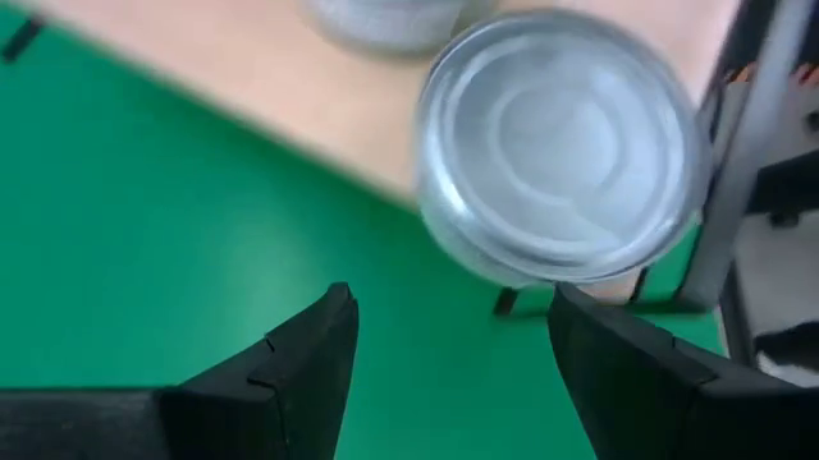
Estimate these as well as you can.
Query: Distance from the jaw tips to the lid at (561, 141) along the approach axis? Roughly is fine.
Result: 3 centimetres
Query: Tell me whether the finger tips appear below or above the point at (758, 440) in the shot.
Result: above
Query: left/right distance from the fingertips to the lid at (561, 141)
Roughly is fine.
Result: 3 centimetres right
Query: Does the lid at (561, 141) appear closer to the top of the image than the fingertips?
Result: yes
